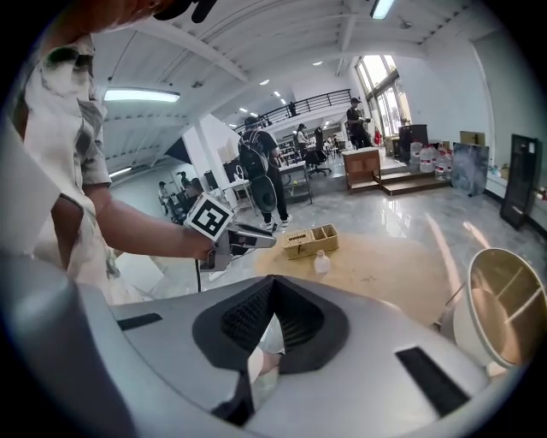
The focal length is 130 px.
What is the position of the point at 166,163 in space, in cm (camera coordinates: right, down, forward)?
(-495.4, -223.5, 458.6)

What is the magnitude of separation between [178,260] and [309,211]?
2700mm

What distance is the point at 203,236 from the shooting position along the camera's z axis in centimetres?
25.2

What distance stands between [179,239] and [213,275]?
1.522 meters

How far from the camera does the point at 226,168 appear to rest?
3248mm

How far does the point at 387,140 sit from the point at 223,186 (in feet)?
17.166

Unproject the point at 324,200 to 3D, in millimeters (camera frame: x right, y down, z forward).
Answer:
(960, -253, 2470)

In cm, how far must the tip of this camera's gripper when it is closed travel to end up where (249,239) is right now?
17.3

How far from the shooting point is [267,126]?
7649 millimetres

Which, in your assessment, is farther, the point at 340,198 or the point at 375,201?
the point at 340,198

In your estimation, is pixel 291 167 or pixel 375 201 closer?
pixel 375 201

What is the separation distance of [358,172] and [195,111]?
3.997 metres

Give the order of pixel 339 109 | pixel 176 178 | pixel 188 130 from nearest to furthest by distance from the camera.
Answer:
pixel 188 130 → pixel 176 178 → pixel 339 109

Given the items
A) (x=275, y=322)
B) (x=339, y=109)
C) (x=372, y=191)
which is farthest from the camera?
(x=339, y=109)

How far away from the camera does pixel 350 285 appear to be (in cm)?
47.6

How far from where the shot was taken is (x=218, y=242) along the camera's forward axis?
0.238m

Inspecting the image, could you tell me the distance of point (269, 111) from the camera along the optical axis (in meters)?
7.119

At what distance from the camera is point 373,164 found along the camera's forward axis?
1.875 metres

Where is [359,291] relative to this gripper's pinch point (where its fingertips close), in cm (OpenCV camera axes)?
(35.5, 27.2, 32.9)

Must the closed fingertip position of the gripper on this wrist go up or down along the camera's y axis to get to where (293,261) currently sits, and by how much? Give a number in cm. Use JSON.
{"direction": "down", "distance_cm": 23.0}

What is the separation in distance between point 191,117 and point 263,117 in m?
6.426

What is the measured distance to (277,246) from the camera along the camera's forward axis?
89.7cm

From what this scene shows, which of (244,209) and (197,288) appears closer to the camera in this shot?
(197,288)

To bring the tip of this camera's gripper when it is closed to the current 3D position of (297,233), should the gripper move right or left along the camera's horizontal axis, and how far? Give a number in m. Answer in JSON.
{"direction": "right", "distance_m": 0.142}

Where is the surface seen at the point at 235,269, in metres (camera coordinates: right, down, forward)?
(-0.505, 0.706, 1.496)

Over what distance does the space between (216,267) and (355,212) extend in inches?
78.66

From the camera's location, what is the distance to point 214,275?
1.431 meters
